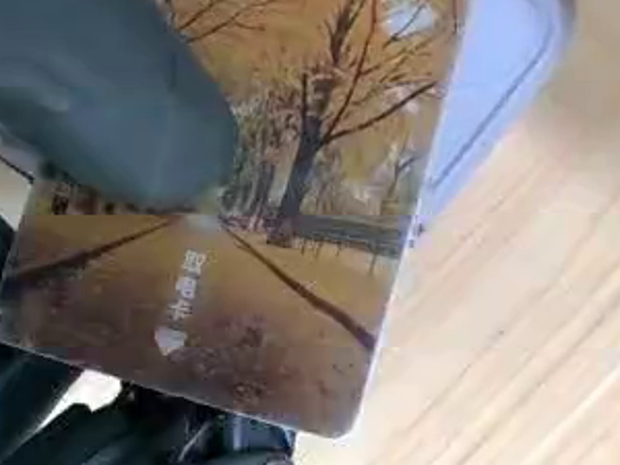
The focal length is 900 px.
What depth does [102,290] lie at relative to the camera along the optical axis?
4.98 inches

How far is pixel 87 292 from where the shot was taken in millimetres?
127

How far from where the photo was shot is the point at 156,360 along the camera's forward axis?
12.4 centimetres

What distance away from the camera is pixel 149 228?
0.126 m

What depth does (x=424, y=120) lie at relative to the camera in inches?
4.86

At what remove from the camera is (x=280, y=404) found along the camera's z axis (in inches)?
4.78

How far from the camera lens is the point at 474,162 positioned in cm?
17.9
